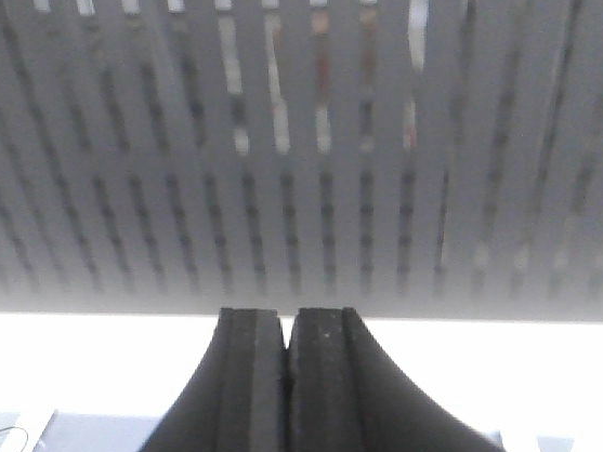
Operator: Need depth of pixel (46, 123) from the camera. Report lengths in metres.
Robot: It's 0.208 m away.
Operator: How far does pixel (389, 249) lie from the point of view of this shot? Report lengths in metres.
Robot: Looks like 0.226 m.
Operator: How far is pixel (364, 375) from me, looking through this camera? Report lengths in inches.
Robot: 3.2 in from the camera.
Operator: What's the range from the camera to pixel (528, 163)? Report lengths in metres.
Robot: Depth: 0.199 m.
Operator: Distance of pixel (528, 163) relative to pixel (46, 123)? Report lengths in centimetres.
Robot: Somewhere around 18.4 cm.
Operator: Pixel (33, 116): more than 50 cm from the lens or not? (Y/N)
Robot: N
